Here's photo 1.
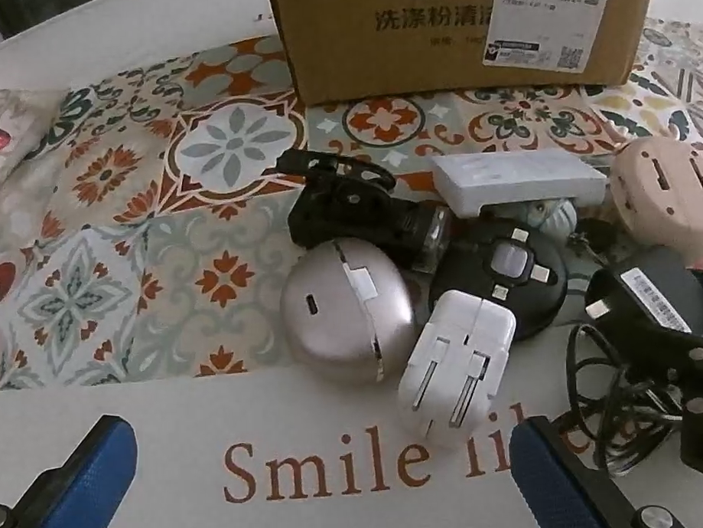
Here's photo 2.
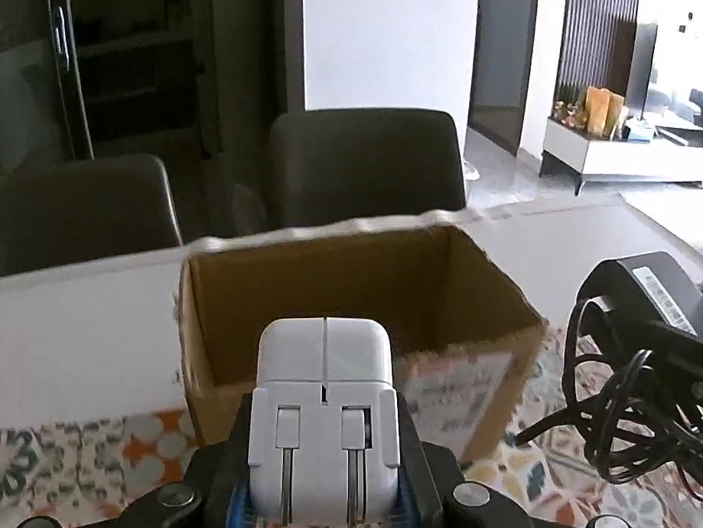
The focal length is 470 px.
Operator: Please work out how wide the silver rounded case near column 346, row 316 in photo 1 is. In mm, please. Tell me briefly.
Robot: Close to 51 mm.
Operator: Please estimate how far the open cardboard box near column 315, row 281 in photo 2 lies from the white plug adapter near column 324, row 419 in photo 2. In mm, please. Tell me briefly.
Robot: Best guess: 321 mm.
